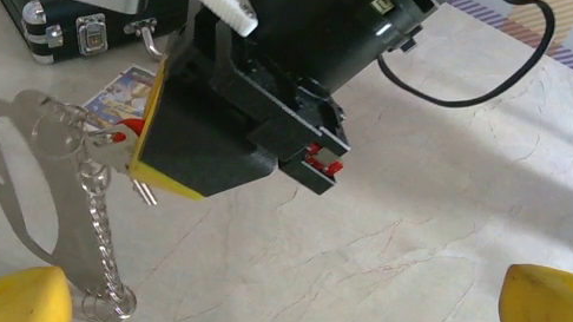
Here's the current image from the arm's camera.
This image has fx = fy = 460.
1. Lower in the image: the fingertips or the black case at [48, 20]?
the fingertips
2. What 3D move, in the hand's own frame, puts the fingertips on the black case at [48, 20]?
205 mm to the left, 30 mm down, 337 mm forward
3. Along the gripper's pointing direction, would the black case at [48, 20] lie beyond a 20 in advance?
no
